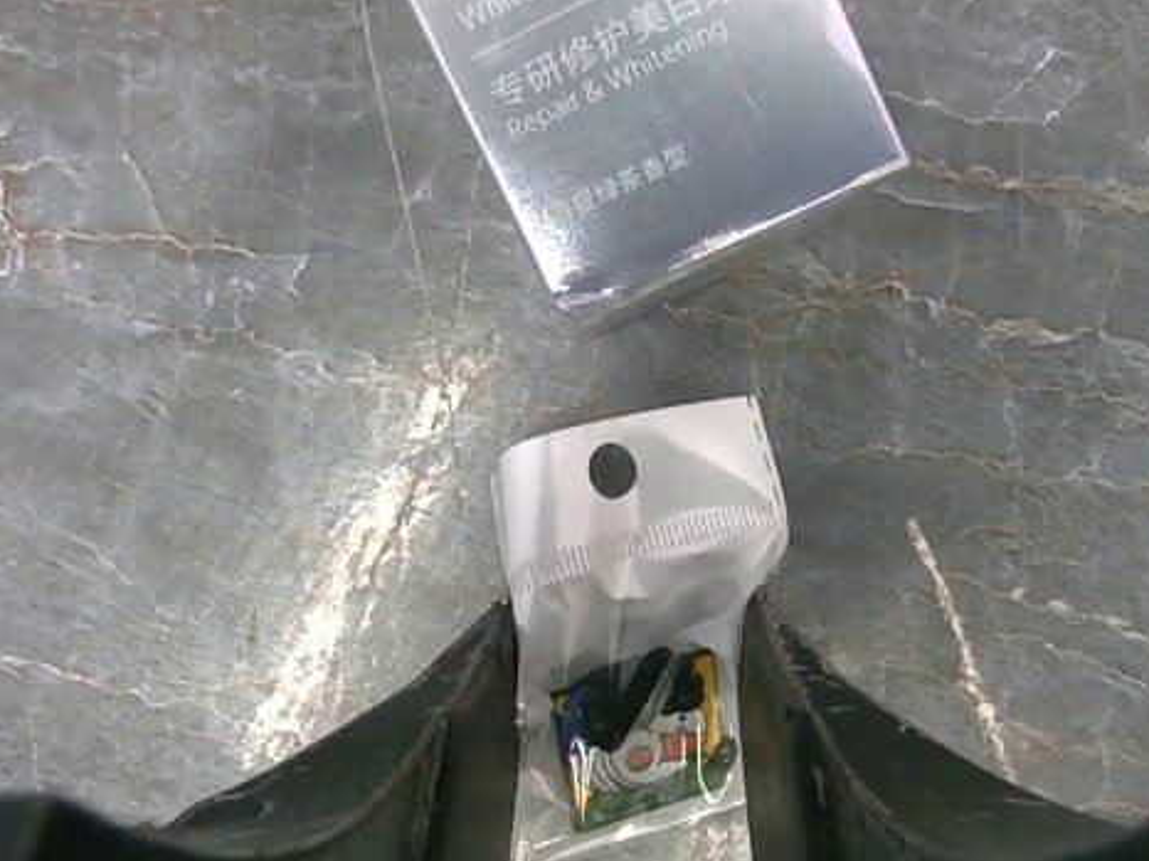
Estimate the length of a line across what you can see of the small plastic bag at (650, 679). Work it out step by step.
Real span ≈ 6.5 cm
Edge pixels: (634, 416), (659, 828)
Span in the image = √((659 - 634)² + (828 - 416)²) = 413 px
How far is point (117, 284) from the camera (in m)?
0.146
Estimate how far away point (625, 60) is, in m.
0.105
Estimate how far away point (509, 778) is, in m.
0.125
